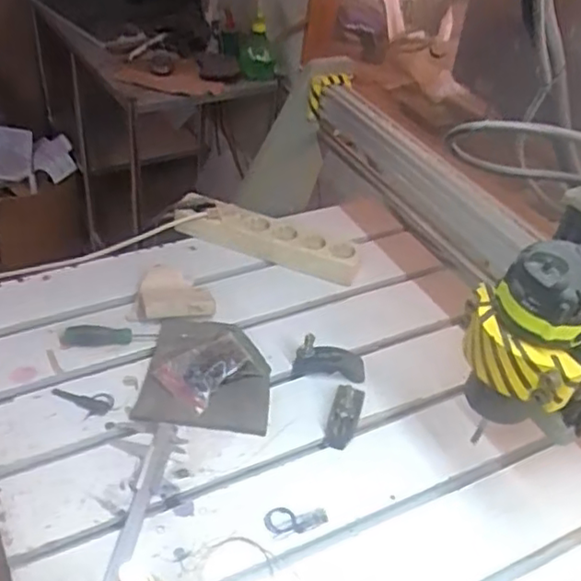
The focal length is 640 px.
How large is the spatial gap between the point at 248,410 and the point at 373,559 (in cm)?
20.8

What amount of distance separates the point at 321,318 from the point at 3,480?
44.3 centimetres

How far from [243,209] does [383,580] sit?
563mm

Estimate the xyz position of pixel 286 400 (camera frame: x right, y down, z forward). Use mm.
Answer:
(-5, 132, 768)

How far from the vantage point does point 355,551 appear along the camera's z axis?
0.63 meters

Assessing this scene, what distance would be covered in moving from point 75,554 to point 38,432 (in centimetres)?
15.3

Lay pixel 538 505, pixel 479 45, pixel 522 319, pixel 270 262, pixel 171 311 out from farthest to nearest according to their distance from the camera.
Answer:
pixel 479 45, pixel 270 262, pixel 171 311, pixel 538 505, pixel 522 319

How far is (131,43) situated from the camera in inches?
62.05

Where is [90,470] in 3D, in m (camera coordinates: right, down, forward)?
(-0.211, 0.191, 0.659)

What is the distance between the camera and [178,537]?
619mm

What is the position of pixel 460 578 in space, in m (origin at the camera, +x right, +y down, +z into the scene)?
(0.167, 0.283, 0.627)

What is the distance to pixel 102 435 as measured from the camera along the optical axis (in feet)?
2.29

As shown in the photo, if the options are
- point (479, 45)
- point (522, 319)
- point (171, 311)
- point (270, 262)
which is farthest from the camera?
point (479, 45)

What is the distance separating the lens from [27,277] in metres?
0.86

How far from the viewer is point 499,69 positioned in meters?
1.32

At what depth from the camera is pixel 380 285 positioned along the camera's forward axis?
93.9cm

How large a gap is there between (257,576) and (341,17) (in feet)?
4.59

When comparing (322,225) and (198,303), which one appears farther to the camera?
(322,225)

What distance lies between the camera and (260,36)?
1.41 m

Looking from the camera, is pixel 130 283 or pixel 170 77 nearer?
pixel 130 283

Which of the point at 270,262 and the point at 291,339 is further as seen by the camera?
the point at 270,262

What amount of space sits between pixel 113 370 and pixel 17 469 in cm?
16.2

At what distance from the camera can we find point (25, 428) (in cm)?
68.7
